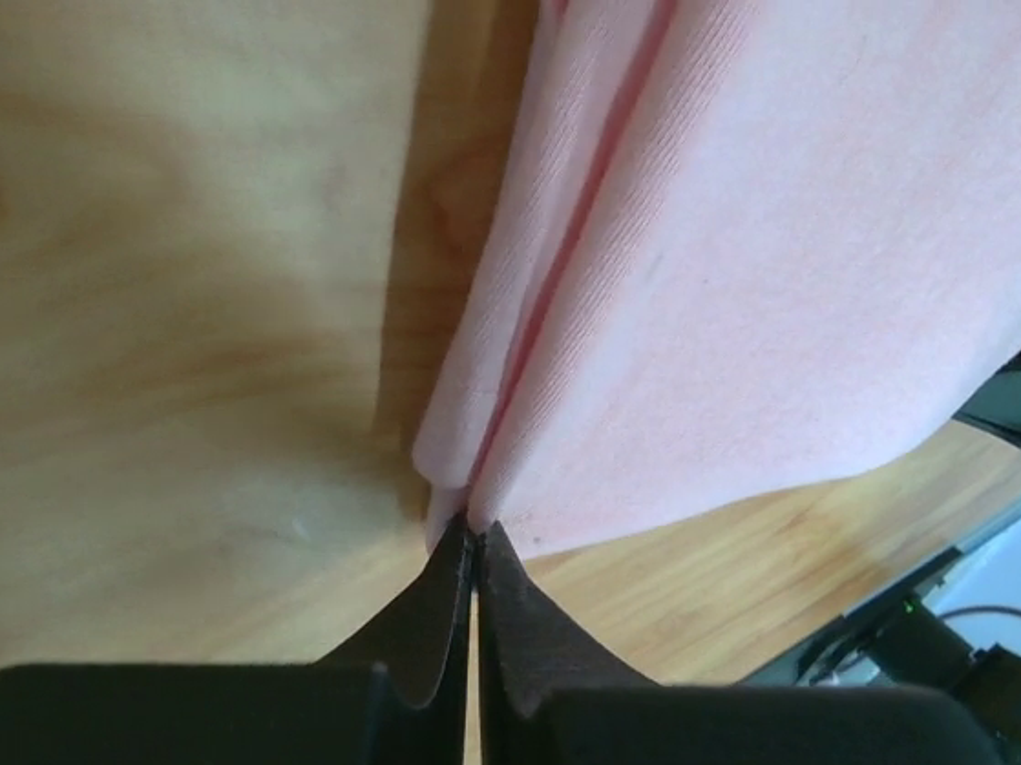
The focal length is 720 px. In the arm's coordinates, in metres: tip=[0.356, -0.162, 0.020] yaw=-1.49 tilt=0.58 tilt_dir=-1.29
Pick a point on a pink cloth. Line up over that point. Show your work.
Pink cloth: at (769, 245)
Where the gripper would land: (447, 507)
Error right in the image ≈ 0.072 m
Error up in the image ≈ 0.047 m
Image right, in the arm's axes = (cos(yaw), sin(yaw)) = (cos(-1.49), sin(-1.49)) = (0.081, -0.997)
Image up, in the arm's axes = (-sin(yaw), cos(yaw)) = (0.997, 0.081)
Move = error right · image right + error up · image up = 0.072 · (0.081, -0.997) + 0.047 · (0.997, 0.081) = (0.053, -0.068) m
Target = tip + move = (0.356, -0.162) + (0.053, -0.068) = (0.409, -0.230) m
Distance to move = √(0.053² + (-0.068)²) = 0.086 m
Lined up before the move (within 0.02 m)? 0.086 ≥ 0.02, so no
